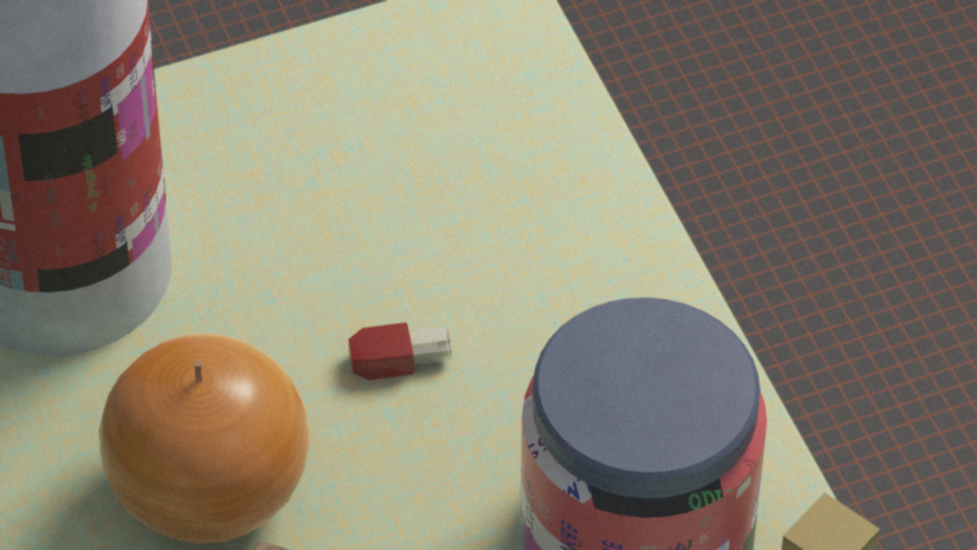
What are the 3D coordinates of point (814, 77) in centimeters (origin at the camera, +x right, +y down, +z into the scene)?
(23.7, -14.4, 278.4)

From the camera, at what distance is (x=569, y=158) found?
1546mm

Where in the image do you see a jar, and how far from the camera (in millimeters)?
(642, 433), 1342 millimeters

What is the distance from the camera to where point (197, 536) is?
1399mm

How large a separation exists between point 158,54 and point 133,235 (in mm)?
1356

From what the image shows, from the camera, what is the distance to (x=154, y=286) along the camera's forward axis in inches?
58.53

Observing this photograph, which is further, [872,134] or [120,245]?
[872,134]

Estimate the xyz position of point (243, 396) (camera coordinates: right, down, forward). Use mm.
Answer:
(-89, 44, 1385)

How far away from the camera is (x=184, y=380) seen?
1.386 metres

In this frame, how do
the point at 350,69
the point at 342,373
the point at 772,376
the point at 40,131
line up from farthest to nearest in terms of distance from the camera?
the point at 772,376 > the point at 350,69 > the point at 342,373 > the point at 40,131

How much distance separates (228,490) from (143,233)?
12.5 centimetres

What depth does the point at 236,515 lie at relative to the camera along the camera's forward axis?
1.390 metres

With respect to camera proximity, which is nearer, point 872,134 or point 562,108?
point 562,108

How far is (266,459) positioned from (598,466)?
0.425 ft

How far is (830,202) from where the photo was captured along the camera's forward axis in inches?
106.74

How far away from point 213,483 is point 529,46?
0.951ft

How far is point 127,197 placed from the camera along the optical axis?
4.692 ft

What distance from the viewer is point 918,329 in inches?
103.98
